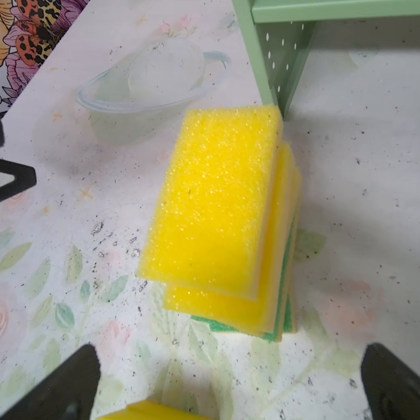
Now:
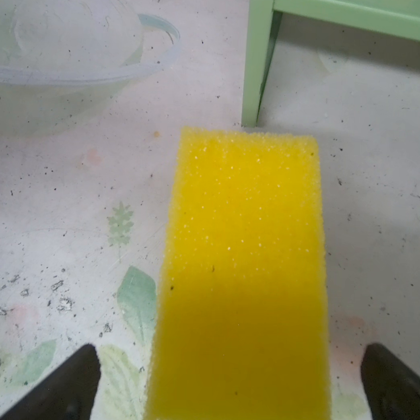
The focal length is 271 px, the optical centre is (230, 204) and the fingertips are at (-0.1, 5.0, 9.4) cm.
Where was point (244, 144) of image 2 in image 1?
[224, 115]
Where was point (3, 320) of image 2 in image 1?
[101, 260]
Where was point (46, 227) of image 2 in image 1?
[131, 202]
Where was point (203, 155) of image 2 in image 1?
[197, 125]
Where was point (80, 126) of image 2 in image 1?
[158, 136]
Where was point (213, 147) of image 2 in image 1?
[204, 119]
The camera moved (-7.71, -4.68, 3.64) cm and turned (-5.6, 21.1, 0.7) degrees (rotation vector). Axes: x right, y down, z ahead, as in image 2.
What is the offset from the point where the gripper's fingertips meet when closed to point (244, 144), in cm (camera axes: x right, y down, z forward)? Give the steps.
Match in image 1: (224, 115)
Lens distortion: small
With the camera's turn undone = (224, 115) rotated by (5.6, -21.1, -0.7) degrees = (114, 76)
Parallax in x = 114 - 244 = -130 px
Pixels from centre = 114 - 230 = -116 px
Depth = (focal length × move right - pixels from centre × move ahead) / parallax = (271 × (-7.71) - (-116) × 3.64) / (-130) = (-2089.41 - (-422.24)) / (-130) = -1667.17 / (-130) = 12.8 cm
Right of the camera = (x - centre x) × depth / focal length = (244 - 230) × 12.8 / 271 = 0.7 cm
Down from the camera = (y - centre y) × depth / focal length = (144 - 204) × 12.8 / 271 = -2.8 cm
Offset = (right, down, depth) - fingertips = (0.7, -2.8, 12.8) - (-0.1, 5.0, 9.4) = (0.8, -7.8, 3.4) cm
If I closed now, would that point be between the fingertips? no
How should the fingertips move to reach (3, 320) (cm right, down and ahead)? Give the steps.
Match in image 1: (101, 260)
Lens distortion: small
With the camera's turn undone = (101, 260) rotated by (5.6, -21.1, -0.7) degrees = (-51, 248)
Parallax in y = 248 - 320 = -72 px
Pixels from centre = 248 - 204 = 44 px
Depth = (focal length × move down - pixels from centre × move ahead) / parallax = (271 × (-4.68) - 44 × 3.64) / (-72) = (-1268.28 - 160.16) / (-72) = -1428.44 / (-72) = 19.8 cm
Right of the camera ≈ -16.7 cm
Down from the camera ≈ 8.0 cm
Offset = (right, down, depth) - fingertips = (-16.7, 8.0, 19.8) - (-0.1, 5.0, 9.4) = (-16.6, 3.0, 10.4) cm
If I closed now, would that point be between the fingertips? no
